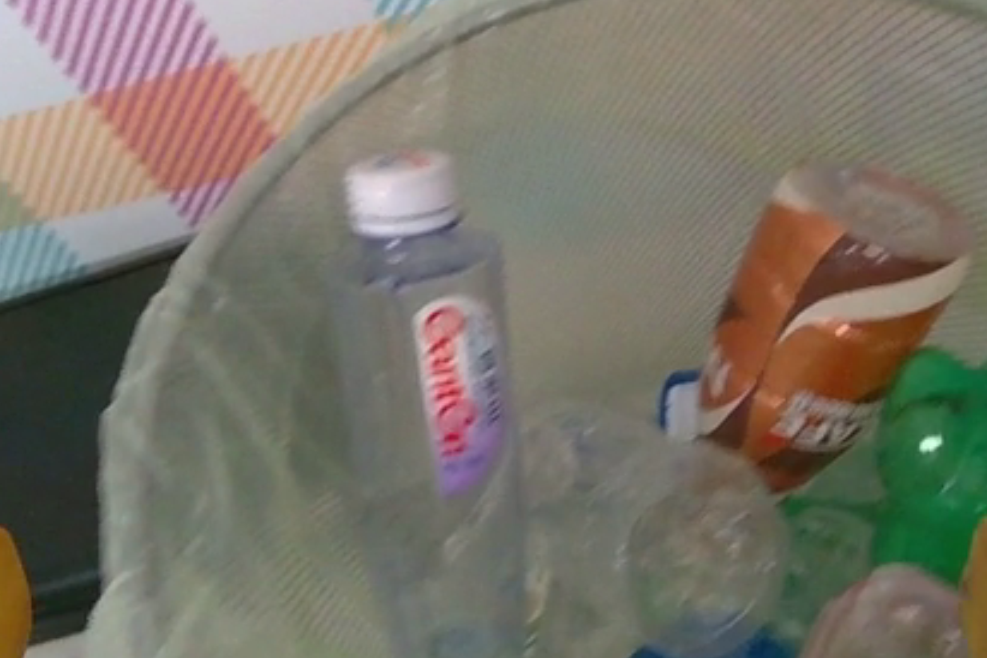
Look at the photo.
To be level with the white-capped bottle located at (440, 409), the gripper must still advance 0.153 m.
The white-capped bottle located at (440, 409) lies to the gripper's left.
